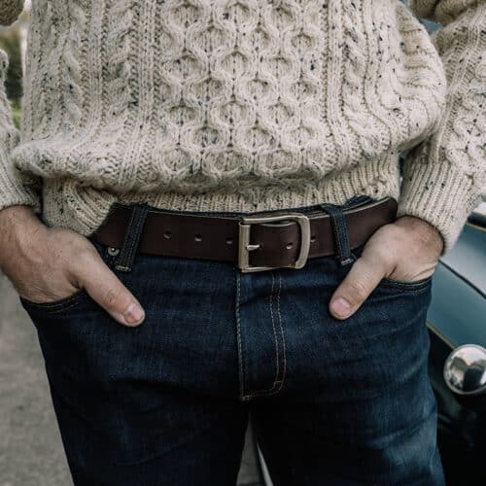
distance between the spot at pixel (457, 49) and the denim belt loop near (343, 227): 264 mm.
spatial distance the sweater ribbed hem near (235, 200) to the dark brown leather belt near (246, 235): 40 mm.
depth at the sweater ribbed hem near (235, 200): 873 mm.
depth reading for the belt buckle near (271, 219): 860 mm.
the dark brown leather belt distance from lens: 857 mm.
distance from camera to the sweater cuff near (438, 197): 942 mm.
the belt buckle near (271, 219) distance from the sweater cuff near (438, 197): 201 mm.
